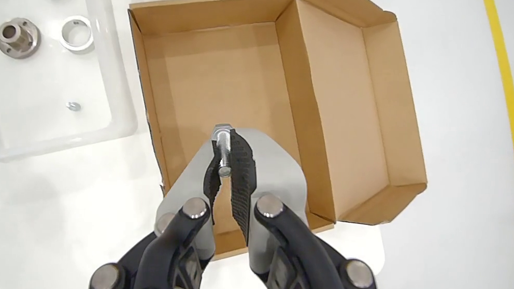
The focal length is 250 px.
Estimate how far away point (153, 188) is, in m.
0.362
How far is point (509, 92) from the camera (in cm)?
136.7
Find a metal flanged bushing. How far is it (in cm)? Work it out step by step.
Pixel: (17, 37)
Edge pixels: (10, 20), (26, 56)
Size in the image = sqrt((26 - 10)^2 + (56 - 20)^2) = 39 px
Actual size ≈ 4.9 cm
Depth = focal length * actual size / size in the image = 250 * 4.9 / 39 = 31.4 cm
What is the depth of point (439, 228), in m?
1.271
